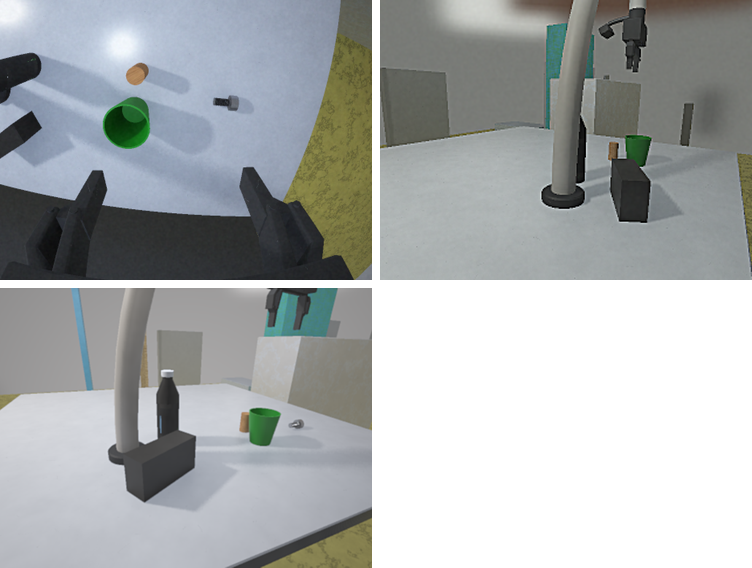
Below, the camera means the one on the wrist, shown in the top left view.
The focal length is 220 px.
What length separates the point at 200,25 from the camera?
357mm

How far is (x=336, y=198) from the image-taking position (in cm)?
162.6

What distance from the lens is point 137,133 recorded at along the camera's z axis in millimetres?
394

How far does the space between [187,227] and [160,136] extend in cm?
39.2

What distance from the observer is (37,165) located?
1.553 ft

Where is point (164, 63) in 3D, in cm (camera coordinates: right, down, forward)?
(-3.9, -14.2, 38.7)

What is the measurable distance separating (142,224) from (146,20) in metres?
0.604

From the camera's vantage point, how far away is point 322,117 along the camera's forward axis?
1264 mm

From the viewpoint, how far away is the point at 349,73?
44.35 inches

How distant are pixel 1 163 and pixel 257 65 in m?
0.709

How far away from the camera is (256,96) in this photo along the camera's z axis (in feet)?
1.387

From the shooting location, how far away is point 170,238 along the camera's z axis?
643 mm

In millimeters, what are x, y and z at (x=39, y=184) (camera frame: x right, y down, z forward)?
(-409, 125, 502)

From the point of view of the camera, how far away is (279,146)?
1.568 feet

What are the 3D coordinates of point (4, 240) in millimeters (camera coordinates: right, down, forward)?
(-577, 323, 466)

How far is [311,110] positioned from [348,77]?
3.693 ft
